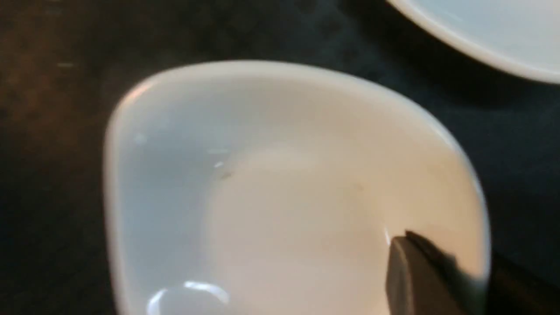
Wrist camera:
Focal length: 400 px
distance camera to the spot at pixel <375, 191>: 5.8 in
the spot at pixel <422, 113> depth (from camera): 5.2 in
straight-line distance the spot at pixel <82, 126> to the spot at pixel <422, 113>: 5.7 in
camera range to the spot at pixel <75, 27>: 6.7 in
